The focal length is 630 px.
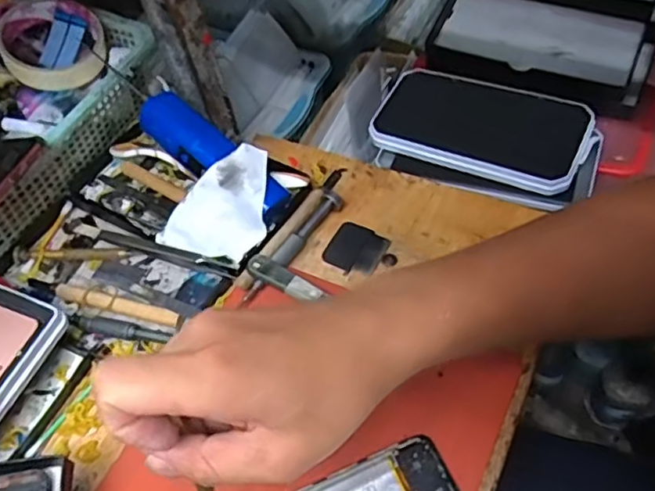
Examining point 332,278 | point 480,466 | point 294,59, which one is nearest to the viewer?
point 480,466

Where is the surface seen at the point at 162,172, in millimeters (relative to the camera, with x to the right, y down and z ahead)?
(-138, -61, 524)

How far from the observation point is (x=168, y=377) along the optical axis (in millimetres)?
252

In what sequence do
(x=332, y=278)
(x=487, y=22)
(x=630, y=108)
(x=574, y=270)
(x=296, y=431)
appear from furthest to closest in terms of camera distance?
(x=487, y=22) → (x=630, y=108) → (x=332, y=278) → (x=574, y=270) → (x=296, y=431)

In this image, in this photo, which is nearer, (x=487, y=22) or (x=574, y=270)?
(x=574, y=270)

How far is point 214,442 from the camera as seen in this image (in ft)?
0.92

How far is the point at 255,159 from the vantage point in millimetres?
457

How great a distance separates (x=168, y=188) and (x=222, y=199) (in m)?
0.07

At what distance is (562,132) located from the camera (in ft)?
1.71

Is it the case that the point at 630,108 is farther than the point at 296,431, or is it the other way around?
the point at 630,108

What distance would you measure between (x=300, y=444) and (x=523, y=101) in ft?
1.27

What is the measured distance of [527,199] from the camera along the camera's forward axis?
499 millimetres

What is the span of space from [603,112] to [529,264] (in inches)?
11.25

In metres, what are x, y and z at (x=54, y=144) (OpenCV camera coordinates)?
(-0.211, -0.078, 0.484)

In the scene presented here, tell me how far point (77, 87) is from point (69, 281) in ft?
0.56

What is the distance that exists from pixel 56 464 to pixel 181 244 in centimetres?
17.3

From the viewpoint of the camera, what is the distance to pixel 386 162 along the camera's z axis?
0.55m

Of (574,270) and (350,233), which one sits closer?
(574,270)

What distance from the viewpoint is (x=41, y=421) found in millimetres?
410

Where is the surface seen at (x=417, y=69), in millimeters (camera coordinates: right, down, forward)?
(83, -161, 575)

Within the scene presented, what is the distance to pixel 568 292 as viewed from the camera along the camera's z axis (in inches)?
11.83

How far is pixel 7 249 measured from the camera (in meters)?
0.48

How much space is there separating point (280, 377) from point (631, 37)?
0.46 metres
